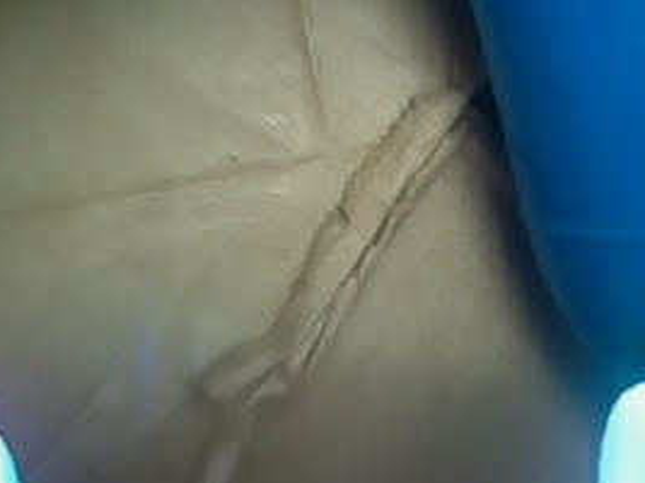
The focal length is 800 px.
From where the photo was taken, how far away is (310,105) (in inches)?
4.87

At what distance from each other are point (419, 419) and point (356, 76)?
0.055 meters

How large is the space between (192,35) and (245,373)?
5.3 cm

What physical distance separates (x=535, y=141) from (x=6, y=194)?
0.258 feet

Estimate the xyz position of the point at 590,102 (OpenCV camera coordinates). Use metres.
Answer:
(0.034, -0.017, 0.101)

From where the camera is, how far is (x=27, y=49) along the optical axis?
0.388 feet

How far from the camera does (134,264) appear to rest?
0.405 ft

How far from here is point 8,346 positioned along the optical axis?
123mm

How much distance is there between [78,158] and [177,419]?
0.043 metres

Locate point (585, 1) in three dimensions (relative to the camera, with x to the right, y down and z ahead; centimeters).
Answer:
(3.3, -2.9, 9.7)

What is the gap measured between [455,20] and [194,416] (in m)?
0.074

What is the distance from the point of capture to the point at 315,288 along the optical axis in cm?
12.7

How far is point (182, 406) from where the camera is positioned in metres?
0.127

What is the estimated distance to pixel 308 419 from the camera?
0.426ft

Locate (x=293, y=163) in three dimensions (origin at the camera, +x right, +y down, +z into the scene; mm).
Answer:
(-4, -12, 124)

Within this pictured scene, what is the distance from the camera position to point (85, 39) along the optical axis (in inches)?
4.69

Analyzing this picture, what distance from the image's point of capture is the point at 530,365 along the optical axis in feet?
0.433
